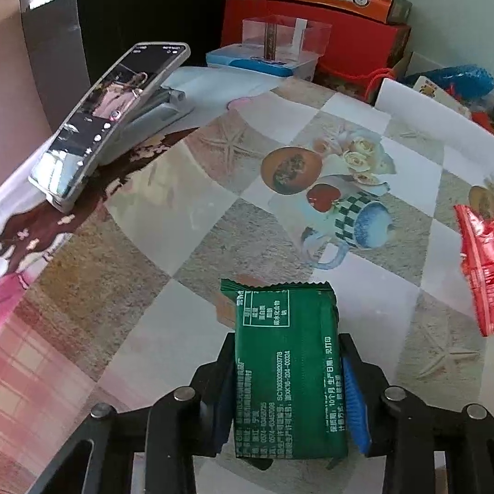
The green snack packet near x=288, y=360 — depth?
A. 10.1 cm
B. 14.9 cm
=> A
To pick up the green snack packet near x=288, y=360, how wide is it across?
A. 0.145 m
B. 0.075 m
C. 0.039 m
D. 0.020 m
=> C
